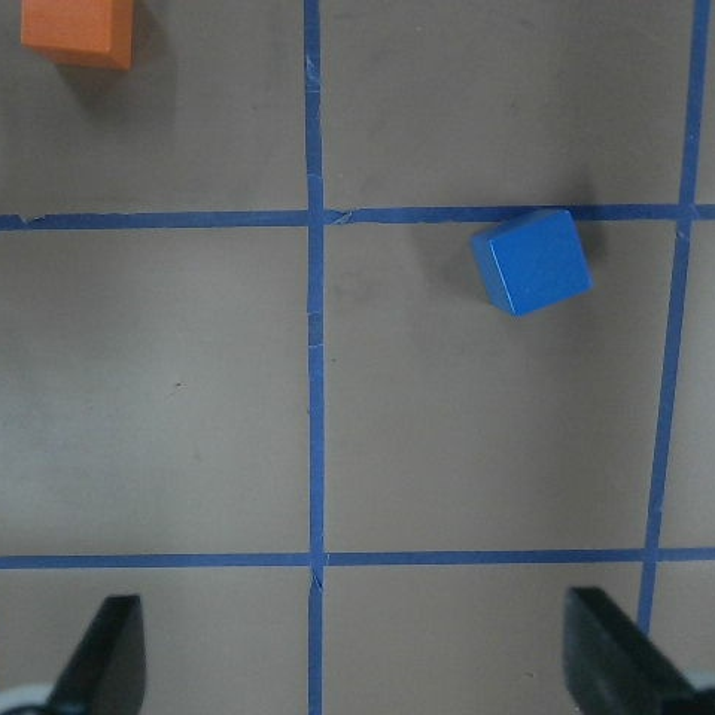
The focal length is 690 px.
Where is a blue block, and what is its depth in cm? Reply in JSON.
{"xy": [531, 261], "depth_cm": 39.5}
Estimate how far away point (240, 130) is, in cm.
43.0
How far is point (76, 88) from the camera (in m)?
0.43
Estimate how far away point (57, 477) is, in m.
0.48
